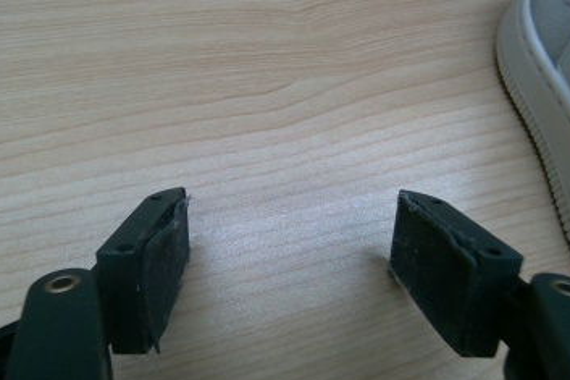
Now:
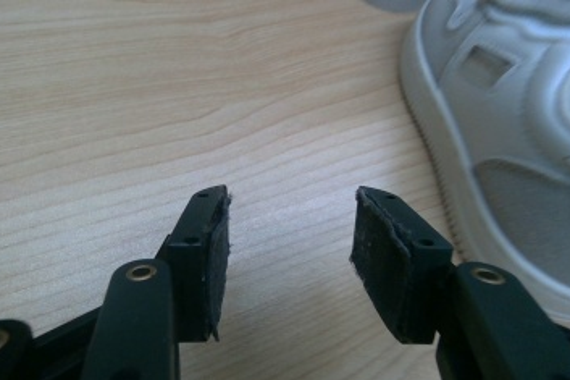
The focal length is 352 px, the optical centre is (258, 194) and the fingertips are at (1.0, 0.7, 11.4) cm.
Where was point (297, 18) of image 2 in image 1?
out of view
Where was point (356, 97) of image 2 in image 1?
[444, 79]
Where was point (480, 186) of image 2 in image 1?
out of view
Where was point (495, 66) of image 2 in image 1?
out of view
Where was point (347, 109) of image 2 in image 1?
[435, 91]
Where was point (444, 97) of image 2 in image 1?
[565, 78]
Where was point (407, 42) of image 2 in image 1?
[508, 20]
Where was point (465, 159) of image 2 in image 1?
out of view
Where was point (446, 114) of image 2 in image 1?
[568, 96]
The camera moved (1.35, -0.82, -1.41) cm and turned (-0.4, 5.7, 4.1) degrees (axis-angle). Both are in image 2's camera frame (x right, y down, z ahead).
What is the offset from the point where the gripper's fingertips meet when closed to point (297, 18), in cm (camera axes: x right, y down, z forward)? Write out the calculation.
Match in image 1: out of view, so can't triangulate
Depth by eye ≈ 20.0 cm
Right of the camera = (x - centre x) · depth / focal length = (297 - 258) · 20.0 / 352 = 2.2 cm
Down from the camera = (y - centre y) · depth / focal length = (18 - 194) · 20.0 / 352 = -10.0 cm
Offset = (right, down, depth) - fingertips = (2.2, -10.0, 20.0) - (1.0, 0.7, 11.4) = (1.2, -10.7, 8.6) cm
Between the fingers? no
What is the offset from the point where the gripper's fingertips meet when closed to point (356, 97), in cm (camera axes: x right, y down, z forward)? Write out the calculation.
Match in image 1: (444, 79)
Lens distortion: small
With the camera's turn undone = (444, 79) rotated by (0.4, -5.7, -4.1) degrees = (393, 70)
Disparity in x = 393 - 356 = 37 px
Pixels from centre = 393 - 258 = 135 px
Depth = (focal length · move right - pixels from centre · move ahead) / disparity = (352 · 1.35 - 135 · (-1.41)) / 37 = (475.2 - (-190.35)) / 37 = 665.55 / 37 = 18.0 cm
Right of the camera = (x - centre x) · depth / focal length = (356 - 258) · 18.0 / 352 = 5.0 cm
Down from the camera = (y - centre y) · depth / focal length = (97 - 194) · 18.0 / 352 = -5.0 cm
Offset = (right, down, depth) - fingertips = (5.0, -5.0, 18.0) - (1.0, 0.7, 11.4) = (4.0, -5.7, 6.6) cm
Between the fingers? no
